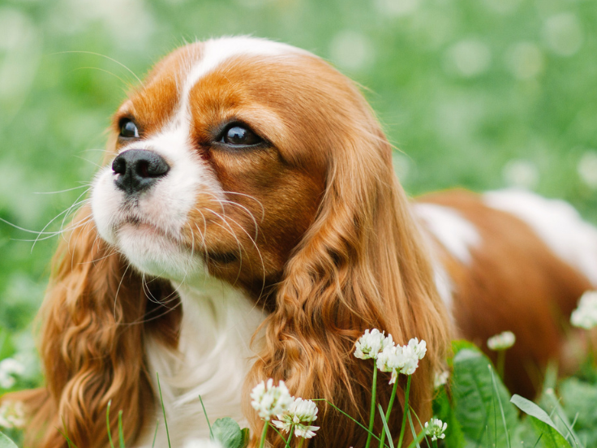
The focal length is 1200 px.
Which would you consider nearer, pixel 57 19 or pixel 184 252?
pixel 184 252

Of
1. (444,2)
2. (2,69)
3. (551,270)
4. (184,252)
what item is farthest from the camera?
(444,2)

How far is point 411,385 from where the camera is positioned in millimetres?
2224

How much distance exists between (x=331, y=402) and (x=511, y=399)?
14.5 inches

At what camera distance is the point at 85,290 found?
8.03 ft

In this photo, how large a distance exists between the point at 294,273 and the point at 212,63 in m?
0.43

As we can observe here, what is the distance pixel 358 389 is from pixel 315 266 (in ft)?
0.83

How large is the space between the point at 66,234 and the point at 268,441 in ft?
2.17

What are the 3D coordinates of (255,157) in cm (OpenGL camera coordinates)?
(-8, 12, -220)

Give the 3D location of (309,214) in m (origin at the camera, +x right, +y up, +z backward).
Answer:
(0.02, 0.02, -2.27)

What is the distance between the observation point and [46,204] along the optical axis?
3.61 m

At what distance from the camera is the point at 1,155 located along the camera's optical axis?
12.7 ft

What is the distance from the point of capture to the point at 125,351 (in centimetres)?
246

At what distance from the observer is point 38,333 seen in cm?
258

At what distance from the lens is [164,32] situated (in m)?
4.83

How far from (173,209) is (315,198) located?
11.2 inches

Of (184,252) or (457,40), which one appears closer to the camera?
(184,252)

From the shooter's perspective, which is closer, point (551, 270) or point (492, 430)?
point (492, 430)

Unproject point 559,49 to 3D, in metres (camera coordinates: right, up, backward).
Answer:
(1.05, 0.70, -4.85)

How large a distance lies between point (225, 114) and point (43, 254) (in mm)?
1421

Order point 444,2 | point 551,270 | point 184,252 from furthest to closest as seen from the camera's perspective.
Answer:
point 444,2 → point 551,270 → point 184,252

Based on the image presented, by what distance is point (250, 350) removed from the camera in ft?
7.68

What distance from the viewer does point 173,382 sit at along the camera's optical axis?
8.14 feet
